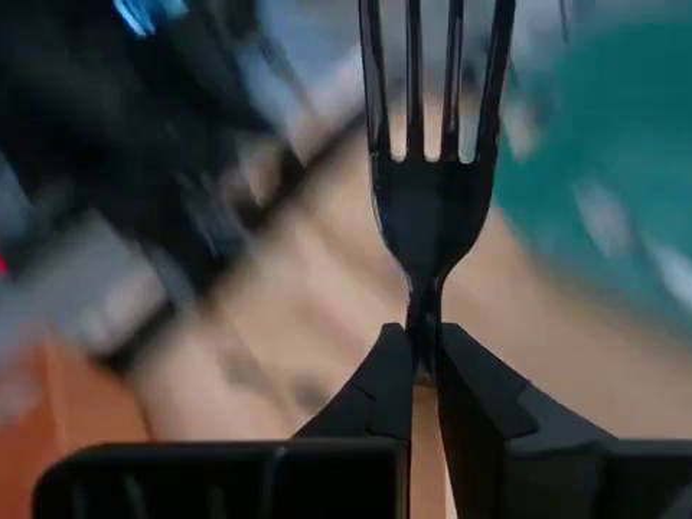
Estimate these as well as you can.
Input: Estimate depth: the spot at pixel column 650, row 85.
Output: around 13.5 in
Input: between the spot at pixel column 470, row 358 and the spot at pixel column 645, row 116 which is further from camera
Output: the spot at pixel column 645, row 116
Input: For this image, is the spot at pixel column 336, row 306 less than 40 in away from the camera?
Output: yes
Input: In the actual world, the spot at pixel column 650, row 85 is how far from the spot at pixel column 607, row 302?
Output: around 6.9 in
Input: How far back from the spot at pixel column 607, row 302 is the spot at pixel column 299, row 336 along the optical axis?
Output: around 6.0 in
Input: Measure the straight-line distance from the spot at pixel column 336, row 306 to the spot at pixel column 299, row 336.
Output: around 1.9 in
Input: camera to the spot at pixel column 274, row 417 distance pls
Output: around 16.7 in
Input: Straight-line distance, the spot at pixel column 274, row 417 to the spot at pixel column 470, row 358?
Output: around 14.6 in
